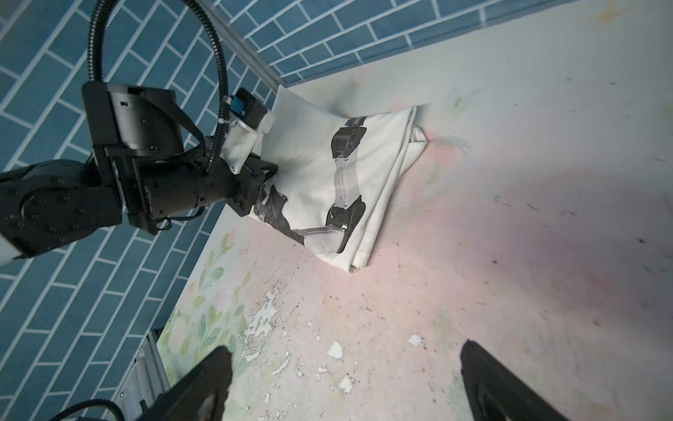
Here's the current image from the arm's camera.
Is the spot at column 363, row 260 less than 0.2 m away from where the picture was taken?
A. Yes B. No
B
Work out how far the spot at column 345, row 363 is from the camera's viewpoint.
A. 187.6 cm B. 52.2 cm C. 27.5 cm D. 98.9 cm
C
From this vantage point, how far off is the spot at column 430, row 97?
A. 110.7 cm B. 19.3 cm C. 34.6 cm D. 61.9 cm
C
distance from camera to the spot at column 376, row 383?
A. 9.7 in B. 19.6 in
A
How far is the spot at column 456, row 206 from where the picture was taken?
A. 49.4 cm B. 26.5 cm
B
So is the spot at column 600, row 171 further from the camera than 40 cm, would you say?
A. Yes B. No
B
